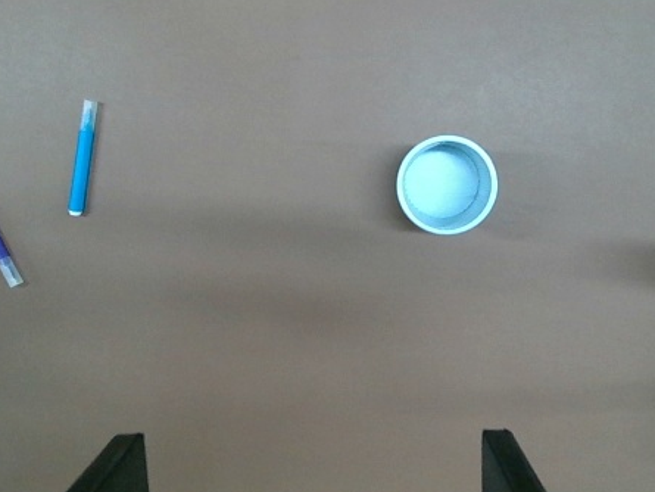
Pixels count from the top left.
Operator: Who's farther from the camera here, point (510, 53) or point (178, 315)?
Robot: point (178, 315)
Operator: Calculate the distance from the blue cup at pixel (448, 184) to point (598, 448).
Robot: around 33.8 cm
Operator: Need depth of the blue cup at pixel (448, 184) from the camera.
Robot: around 58.9 cm
